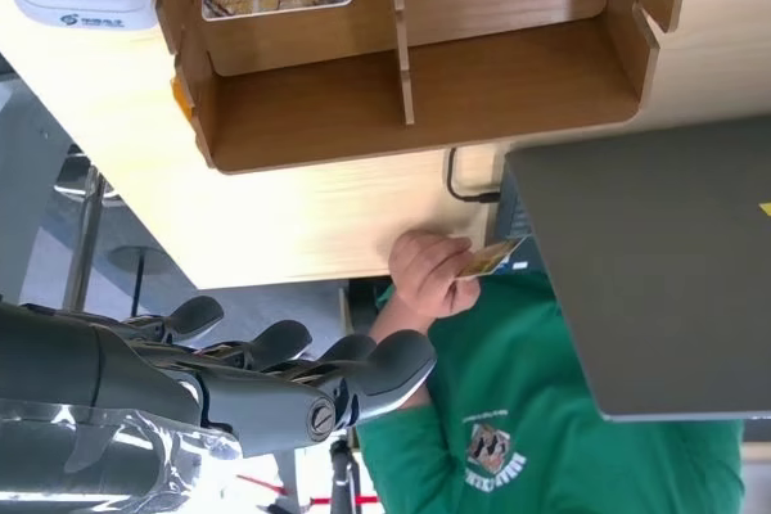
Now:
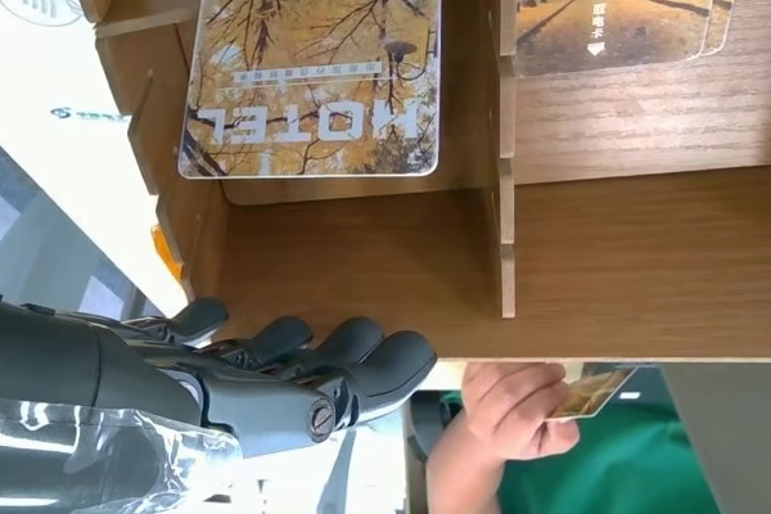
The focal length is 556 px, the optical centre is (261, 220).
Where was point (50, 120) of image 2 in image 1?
[63, 27]
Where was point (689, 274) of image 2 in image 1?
[519, 88]
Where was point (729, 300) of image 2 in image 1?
[540, 100]
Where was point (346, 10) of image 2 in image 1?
out of view
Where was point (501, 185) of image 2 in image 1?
[397, 28]
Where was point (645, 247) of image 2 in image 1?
[495, 76]
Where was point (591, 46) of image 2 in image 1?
out of view
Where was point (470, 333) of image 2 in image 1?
[387, 138]
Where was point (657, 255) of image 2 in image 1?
[502, 80]
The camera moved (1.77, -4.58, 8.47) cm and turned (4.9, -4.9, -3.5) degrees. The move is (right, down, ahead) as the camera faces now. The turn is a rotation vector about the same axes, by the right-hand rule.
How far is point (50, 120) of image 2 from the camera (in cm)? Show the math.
Match in image 1: (63, 27)
Lens distortion: small
With the camera's turn undone = (63, 27) rotated by (-4.9, 4.9, 3.5) degrees = (129, 73)
Parallax in x = 129 - 50 = 79 px
Pixels from centre = 129 - 261 = -132 px
Depth = (focal length · move right - pixels from centre · move ahead) / parallax = (556 · 1.77 - (-132) · 8.47) / 79 = (984.12 - (-1118.04)) / 79 = 2102.16 / 79 = 26.6 cm
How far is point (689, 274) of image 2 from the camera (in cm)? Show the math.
Match in image 1: (519, 88)
Lens distortion: small
With the camera's turn undone = (519, 88) rotated by (-4.9, 4.9, 3.5) degrees = (581, 150)
Parallax in y = 150 - 274 = -124 px
Pixels from centre = 150 - 220 = -70 px
Depth = (focal length · move down - pixels from centre · move ahead) / parallax = (556 · (-4.58) - (-70) · 8.47) / (-124) = (-2546.48 - (-592.9)) / (-124) = -1953.58 / (-124) = 15.8 cm
